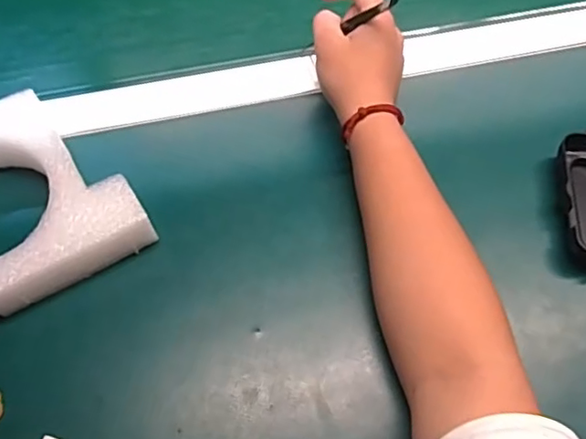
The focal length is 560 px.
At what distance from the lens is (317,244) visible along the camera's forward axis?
437 millimetres

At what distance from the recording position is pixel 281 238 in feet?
1.444

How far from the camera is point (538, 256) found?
1.450 ft

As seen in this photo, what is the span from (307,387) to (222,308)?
0.086m

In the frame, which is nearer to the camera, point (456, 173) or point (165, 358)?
point (165, 358)

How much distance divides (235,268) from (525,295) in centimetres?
22.2

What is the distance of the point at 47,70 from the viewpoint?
20.55 inches

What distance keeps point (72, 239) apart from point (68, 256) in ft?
0.038

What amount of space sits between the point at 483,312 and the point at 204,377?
0.194m

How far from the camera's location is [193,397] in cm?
37.9

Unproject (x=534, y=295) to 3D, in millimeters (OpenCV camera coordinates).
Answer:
(185, 59, 423)

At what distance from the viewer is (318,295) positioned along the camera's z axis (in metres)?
0.416

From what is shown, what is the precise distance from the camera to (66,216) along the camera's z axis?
0.402m

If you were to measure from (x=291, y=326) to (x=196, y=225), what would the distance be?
110mm

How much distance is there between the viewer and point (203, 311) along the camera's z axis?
1.353 ft

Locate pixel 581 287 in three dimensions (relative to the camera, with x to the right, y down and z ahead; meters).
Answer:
(0.224, 0.054, 0.428)

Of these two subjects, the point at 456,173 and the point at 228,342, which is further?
the point at 456,173

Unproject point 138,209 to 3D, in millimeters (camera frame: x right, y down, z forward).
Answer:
(-110, -5, 411)

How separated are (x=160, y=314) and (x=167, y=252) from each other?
4.9 cm

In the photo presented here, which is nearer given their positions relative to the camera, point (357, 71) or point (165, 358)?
point (165, 358)

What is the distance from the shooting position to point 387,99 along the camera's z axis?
0.452m
